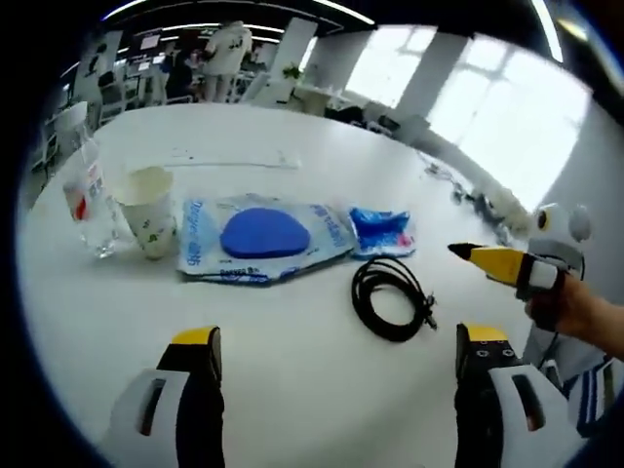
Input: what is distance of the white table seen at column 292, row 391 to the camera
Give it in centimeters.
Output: 14.2
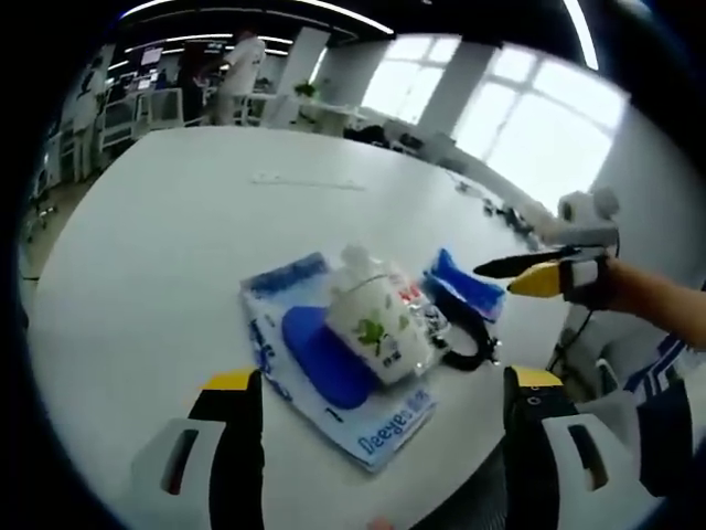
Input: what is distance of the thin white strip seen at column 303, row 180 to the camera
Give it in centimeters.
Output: 48.8
